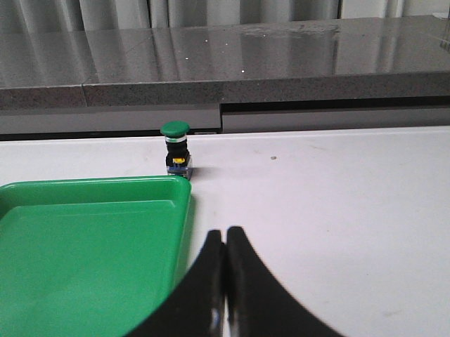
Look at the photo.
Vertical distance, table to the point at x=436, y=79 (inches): 3
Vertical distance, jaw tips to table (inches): 7
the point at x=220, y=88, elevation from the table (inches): 3
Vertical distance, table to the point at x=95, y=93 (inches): 3
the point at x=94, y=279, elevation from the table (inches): 0
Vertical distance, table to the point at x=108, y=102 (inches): 3
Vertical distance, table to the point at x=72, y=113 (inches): 2
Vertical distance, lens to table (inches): 10
